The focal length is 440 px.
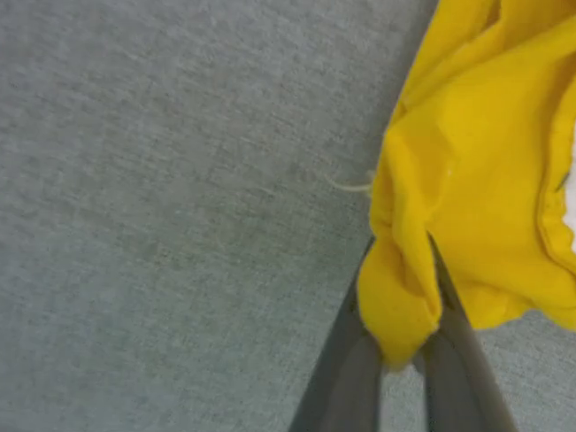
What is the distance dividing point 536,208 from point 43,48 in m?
0.12

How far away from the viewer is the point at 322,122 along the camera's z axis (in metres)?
0.11

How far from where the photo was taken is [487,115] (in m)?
0.09

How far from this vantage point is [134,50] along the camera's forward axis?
4.34 inches

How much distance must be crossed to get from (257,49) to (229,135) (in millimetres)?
22

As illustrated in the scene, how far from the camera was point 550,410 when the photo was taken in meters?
0.12

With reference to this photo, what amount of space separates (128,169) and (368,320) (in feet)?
0.23

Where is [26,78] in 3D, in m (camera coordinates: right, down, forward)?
(-0.058, -0.031, 0.111)

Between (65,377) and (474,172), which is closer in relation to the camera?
(474,172)

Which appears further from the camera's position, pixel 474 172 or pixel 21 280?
pixel 21 280

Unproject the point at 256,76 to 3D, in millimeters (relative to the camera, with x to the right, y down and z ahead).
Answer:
(-7, -34, 111)

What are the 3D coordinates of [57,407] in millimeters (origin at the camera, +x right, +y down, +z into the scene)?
(-59, 50, 127)

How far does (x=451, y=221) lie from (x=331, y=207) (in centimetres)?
3.2

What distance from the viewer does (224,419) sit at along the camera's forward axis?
0.13 meters

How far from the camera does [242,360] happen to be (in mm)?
122

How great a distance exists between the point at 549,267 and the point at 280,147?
0.248ft

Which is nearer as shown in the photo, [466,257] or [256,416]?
[466,257]

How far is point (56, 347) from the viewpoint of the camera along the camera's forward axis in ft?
0.40

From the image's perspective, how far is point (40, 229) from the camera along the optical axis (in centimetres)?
11.6

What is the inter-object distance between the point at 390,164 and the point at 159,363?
8.0 centimetres

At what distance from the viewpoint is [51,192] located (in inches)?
4.52
